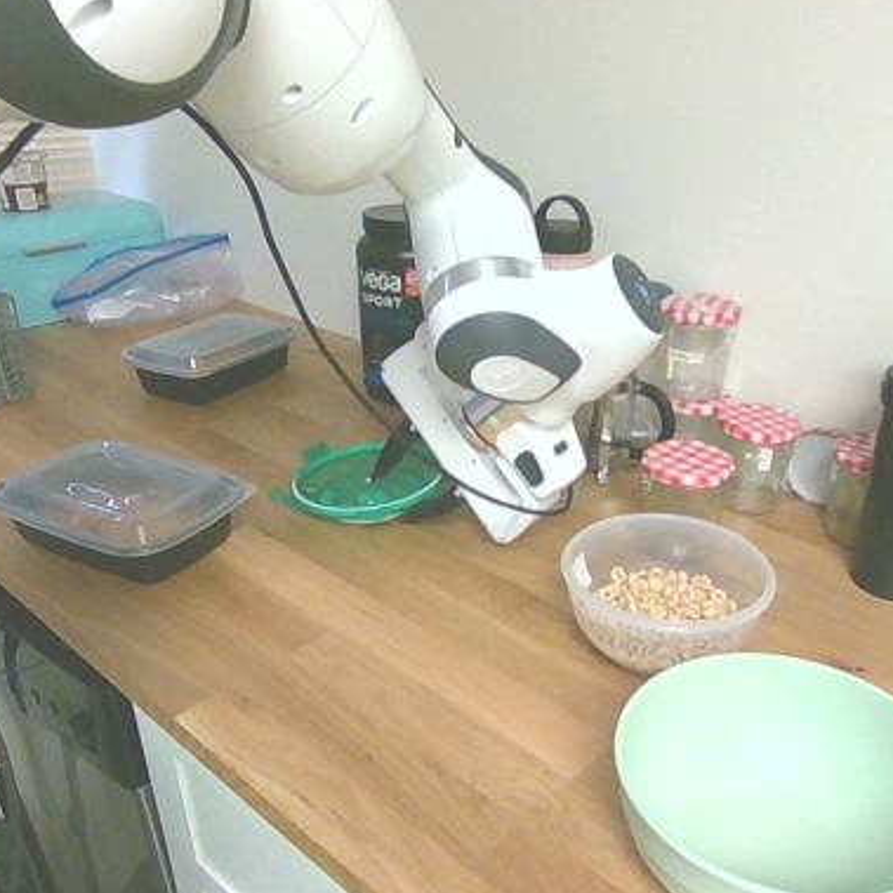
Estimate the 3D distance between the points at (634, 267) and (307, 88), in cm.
32.6
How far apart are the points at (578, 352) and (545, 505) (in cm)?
16.5
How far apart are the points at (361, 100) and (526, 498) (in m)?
0.40
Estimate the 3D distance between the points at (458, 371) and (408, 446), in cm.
21.8
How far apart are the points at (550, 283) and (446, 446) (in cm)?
21.8
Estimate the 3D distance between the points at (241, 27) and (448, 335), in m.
0.31
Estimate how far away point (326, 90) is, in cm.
42.9
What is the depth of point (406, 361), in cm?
81.6
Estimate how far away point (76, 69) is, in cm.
28.8
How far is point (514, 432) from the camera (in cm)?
75.1
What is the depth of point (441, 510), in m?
0.87
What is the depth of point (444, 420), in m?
0.82
